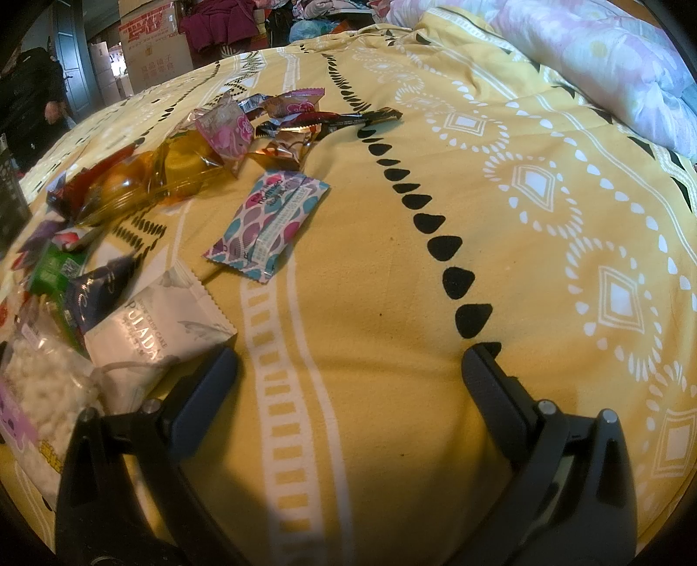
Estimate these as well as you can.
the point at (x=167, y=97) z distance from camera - 0.407 m
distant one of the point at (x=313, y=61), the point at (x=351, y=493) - the point at (x=313, y=61)
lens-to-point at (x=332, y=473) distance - 0.074 m
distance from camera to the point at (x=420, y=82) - 0.298 m
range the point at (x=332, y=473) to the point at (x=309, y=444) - 0.013 m
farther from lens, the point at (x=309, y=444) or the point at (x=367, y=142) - the point at (x=367, y=142)
